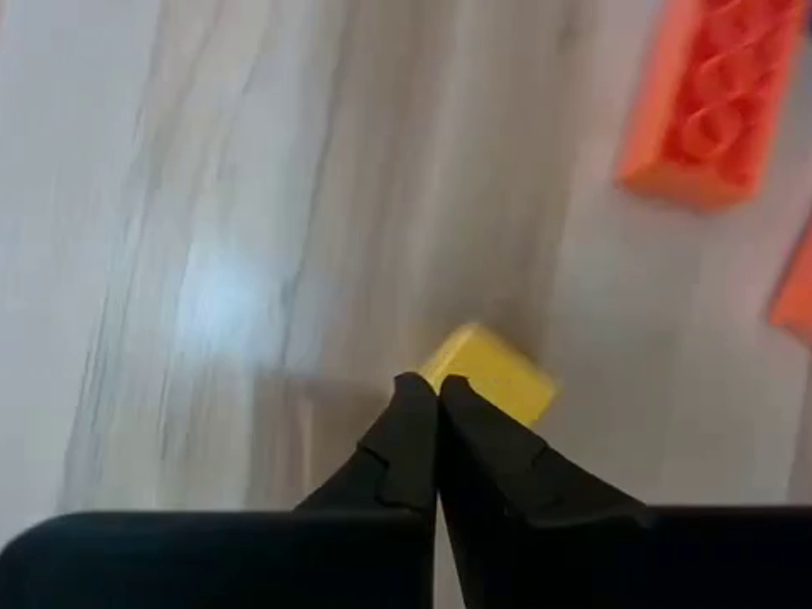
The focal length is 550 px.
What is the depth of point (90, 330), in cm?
15.7
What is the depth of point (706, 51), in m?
0.155
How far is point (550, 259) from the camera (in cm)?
16.9
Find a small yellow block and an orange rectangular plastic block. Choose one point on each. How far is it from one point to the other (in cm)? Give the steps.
Small yellow block: at (474, 356), depth: about 14.4 cm
Orange rectangular plastic block: at (719, 70), depth: about 15.6 cm
Difference in the image plane: about 10.9 cm
Depth difference = 15.6 - 14.4 = 1.2 cm
Straight-line distance = sqrt(difference in the image plane^2 + depth difference^2) = sqrt(10.9^2 + 1.2^2) = 11.0 cm
